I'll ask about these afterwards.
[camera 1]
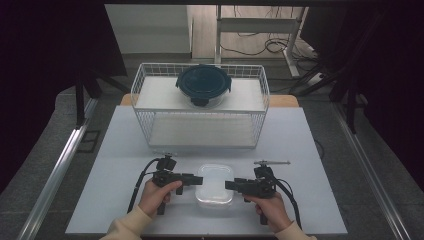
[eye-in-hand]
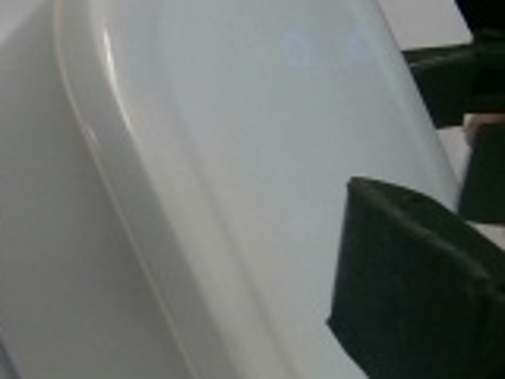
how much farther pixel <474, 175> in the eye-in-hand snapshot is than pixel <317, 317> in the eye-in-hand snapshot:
7.4 cm
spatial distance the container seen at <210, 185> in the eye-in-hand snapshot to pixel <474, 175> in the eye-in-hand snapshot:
9.8 cm
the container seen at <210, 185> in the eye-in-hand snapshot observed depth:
11.2 cm
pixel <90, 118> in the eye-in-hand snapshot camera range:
10.2 cm
